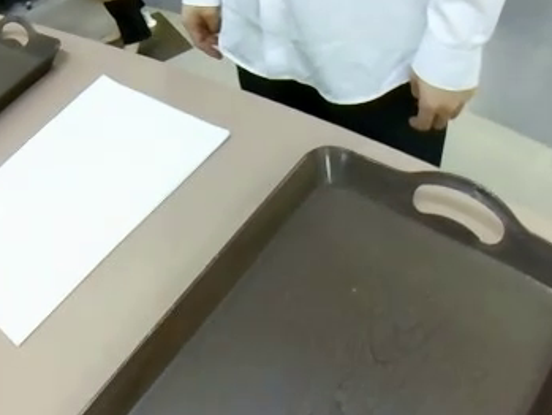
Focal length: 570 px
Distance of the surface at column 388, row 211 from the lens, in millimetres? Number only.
502
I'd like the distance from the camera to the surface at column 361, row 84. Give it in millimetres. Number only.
733
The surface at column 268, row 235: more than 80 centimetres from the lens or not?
No.
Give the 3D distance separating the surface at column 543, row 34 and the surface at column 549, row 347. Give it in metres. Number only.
2.104
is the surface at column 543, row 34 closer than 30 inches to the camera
No.
